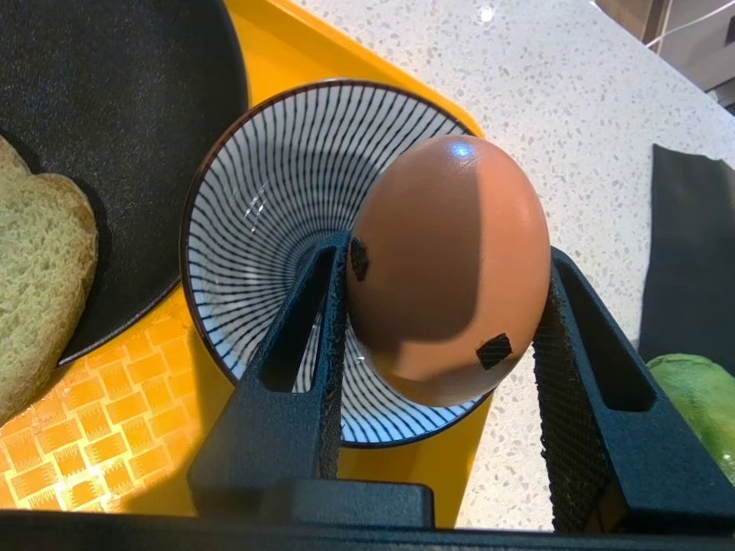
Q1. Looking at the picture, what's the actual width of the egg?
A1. About 4.0 cm.

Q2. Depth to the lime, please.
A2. About 21.9 cm.

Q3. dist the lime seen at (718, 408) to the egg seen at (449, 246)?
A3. About 19.7 cm.

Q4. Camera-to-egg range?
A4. About 8.9 cm.

